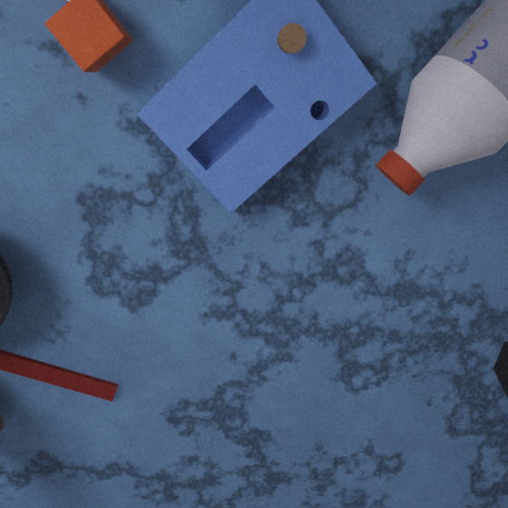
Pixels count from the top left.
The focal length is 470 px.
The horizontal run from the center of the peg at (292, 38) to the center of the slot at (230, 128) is 0.06 m.
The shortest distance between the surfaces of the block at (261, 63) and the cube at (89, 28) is 0.03 m.
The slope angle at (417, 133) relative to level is 57 deg.
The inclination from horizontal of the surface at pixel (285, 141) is 0 deg.
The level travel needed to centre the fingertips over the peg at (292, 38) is 0.08 m.
